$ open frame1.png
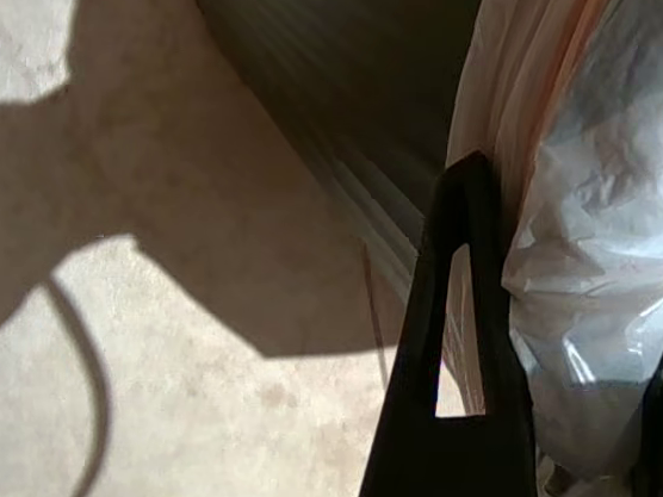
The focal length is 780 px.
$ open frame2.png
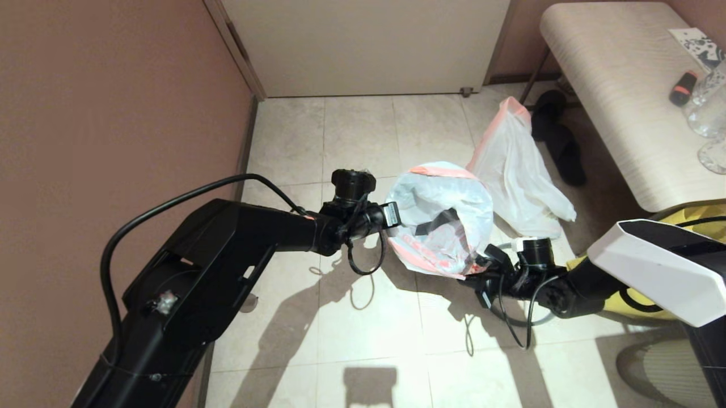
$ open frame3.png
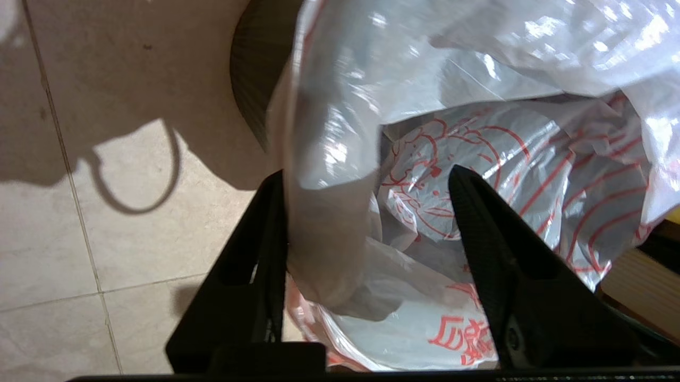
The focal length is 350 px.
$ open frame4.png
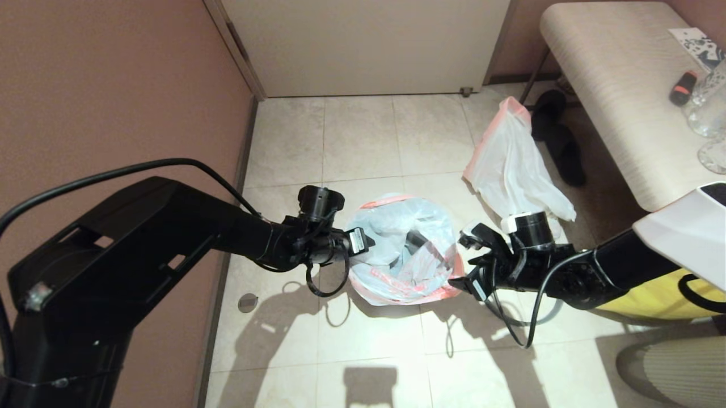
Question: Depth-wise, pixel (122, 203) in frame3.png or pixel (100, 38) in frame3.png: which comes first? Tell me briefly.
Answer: Pixel (100, 38) in frame3.png, it seems.

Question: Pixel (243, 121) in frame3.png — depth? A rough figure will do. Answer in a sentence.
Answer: The camera is 36 centimeters from pixel (243, 121) in frame3.png.

